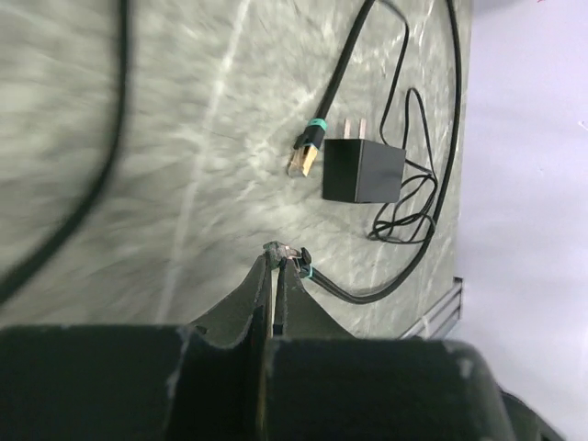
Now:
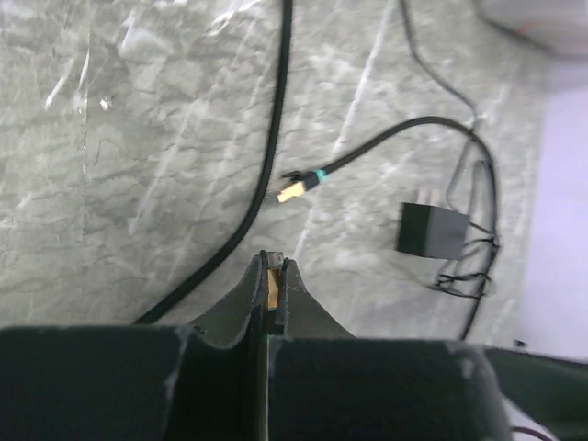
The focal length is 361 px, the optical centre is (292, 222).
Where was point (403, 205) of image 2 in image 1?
[327, 142]
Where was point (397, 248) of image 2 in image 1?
[323, 196]
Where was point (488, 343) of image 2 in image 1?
[429, 285]
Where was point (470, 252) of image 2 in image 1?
[408, 191]
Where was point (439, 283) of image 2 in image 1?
[377, 231]
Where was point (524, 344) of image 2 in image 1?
[461, 280]
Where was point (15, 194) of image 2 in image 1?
out of view
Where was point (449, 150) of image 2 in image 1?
[376, 74]
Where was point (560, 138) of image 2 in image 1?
[488, 63]
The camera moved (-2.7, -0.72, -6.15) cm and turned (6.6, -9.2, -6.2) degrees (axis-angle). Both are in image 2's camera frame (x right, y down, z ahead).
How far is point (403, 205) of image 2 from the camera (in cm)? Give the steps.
Match in image 1: (327, 142)
Lens distortion: small
Without the rotation = (327, 142) rotated by (-6.6, 9.2, 6.2) degrees = (392, 190)
Parallax in y = 190 − 205 = -15 px
Pixels from centre = 190 − 222 = -32 px
Depth = (focal length × move down − pixels from centre × move ahead) ÷ parallax = (361 × (-0.72) − (-32) × (-6.15)) ÷ (-15) = (-259.92 − 196.8) ÷ (-15) = -456.72 ÷ (-15) = 30.4 cm
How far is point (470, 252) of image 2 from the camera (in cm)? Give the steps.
Match in image 1: (408, 191)
Lens distortion: small
Without the rotation = (408, 191) rotated by (-6.6, 9.2, 6.2) degrees = (476, 249)
Parallax in x = 476 − 470 = 6 px, too small to triangulate
Depth ≈ 41.8 cm
